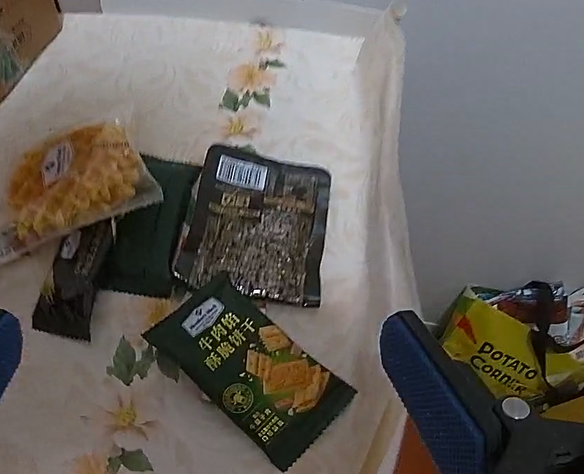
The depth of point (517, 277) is six hundred sixty-nine millimetres.
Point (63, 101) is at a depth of two hundred seventy-seven millimetres.
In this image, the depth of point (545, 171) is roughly four hundred fifty-two millimetres.
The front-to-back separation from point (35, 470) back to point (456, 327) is five hundred ninety-four millimetres.
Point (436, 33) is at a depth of three hundred forty millimetres.
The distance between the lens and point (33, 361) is one hundred eighty-six millimetres.
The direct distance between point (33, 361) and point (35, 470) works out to fifty-nine millimetres.
